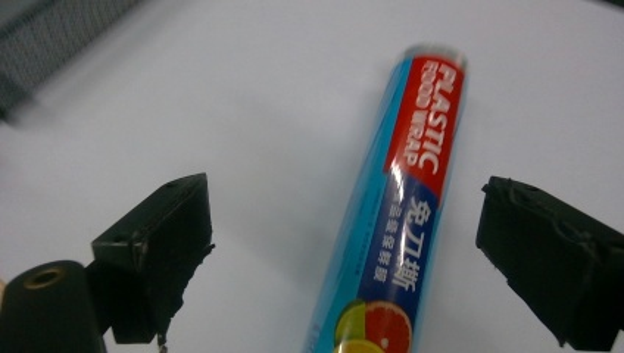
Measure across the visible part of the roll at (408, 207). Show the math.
Actual size ≈ 5.4 cm
Opposite edges: (352, 195), (441, 215)
Size in pixels = √((441 - 352)² + (215 - 195)²) = 91 px
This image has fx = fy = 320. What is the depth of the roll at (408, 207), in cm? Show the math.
Depth = focal length × actual size / size in pixels = 320 × 5.4 / 91 = 19.0 cm
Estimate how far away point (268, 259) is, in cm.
22.5
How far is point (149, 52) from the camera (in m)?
0.292
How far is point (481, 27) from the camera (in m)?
0.314
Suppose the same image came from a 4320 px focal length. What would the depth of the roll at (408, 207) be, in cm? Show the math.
Depth = focal length × actual size / size in pixels = 4320 × 5.4 / 91 = 256.4 cm
